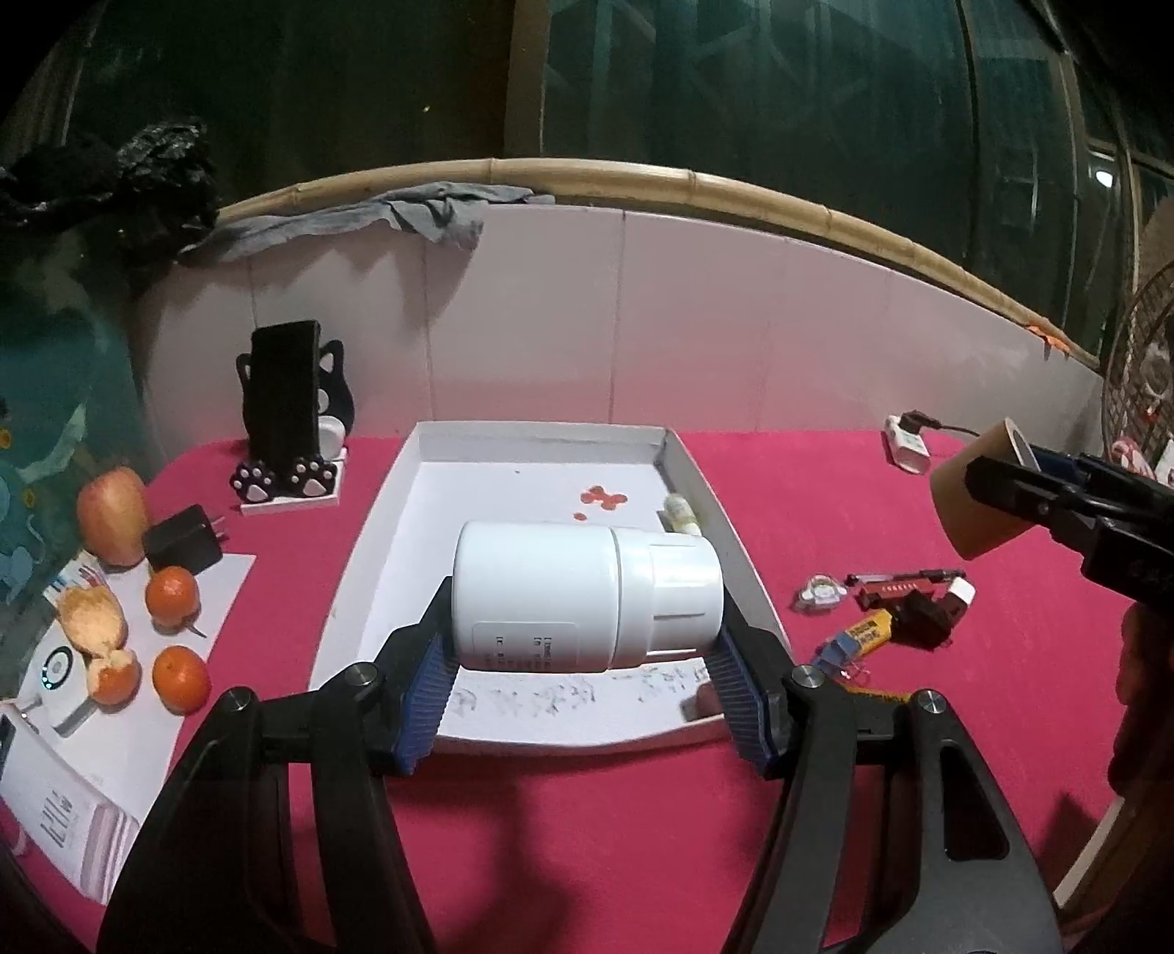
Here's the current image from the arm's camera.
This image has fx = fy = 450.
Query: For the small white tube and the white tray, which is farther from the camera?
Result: small white tube
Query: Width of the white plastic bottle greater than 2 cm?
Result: Yes
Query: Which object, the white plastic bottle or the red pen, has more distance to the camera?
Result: red pen
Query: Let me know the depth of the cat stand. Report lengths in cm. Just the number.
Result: 33.9
